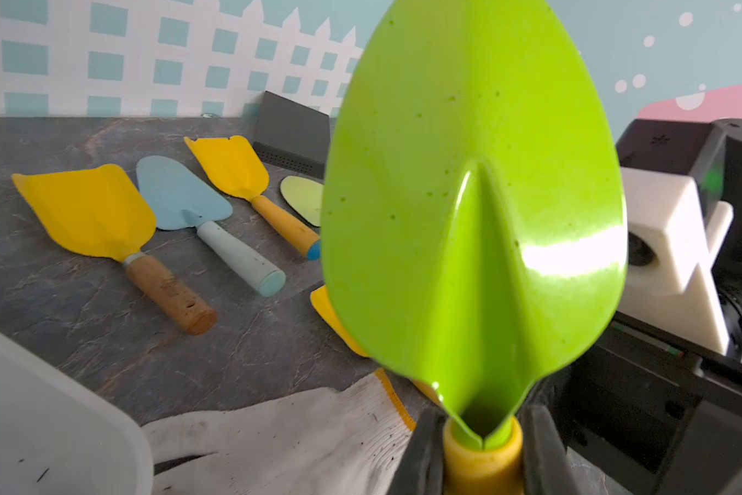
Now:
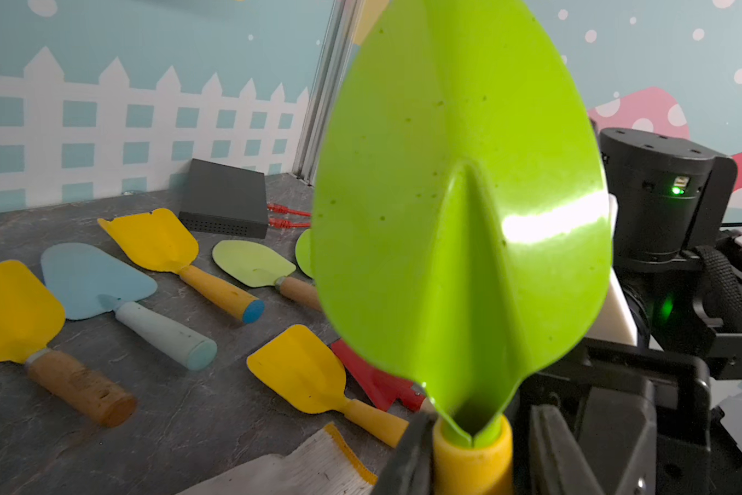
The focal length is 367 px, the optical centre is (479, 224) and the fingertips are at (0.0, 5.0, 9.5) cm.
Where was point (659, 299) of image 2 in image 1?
out of view
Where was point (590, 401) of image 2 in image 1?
[698, 412]
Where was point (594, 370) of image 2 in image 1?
[706, 383]
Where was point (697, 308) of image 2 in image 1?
out of view
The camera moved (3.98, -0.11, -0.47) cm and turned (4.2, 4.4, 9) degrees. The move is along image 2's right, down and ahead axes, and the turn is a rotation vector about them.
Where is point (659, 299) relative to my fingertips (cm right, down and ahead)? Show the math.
In image 1: out of view, so can't triangulate
Depth by eye ≈ 20.2 cm
Right of the camera ≈ 9.9 cm
Down from the camera ≈ 3.9 cm
From the fingertips = (right, down, depth) - fingertips = (9.9, 3.9, 20.2) - (0.0, 5.0, 9.5) = (9.9, -1.1, 10.7) cm
Is that point where the fingertips would close? no
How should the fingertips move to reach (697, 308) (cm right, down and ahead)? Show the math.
In image 1: out of view, so can't triangulate
Depth by eye ≈ 20.1 cm
Right of the camera ≈ 11.9 cm
Down from the camera ≈ 4.3 cm
From the fingertips = (right, down, depth) - fingertips = (11.9, 4.3, 20.1) - (0.0, 5.0, 9.5) = (11.9, -0.7, 10.6) cm
Is that point where the fingertips would close? no
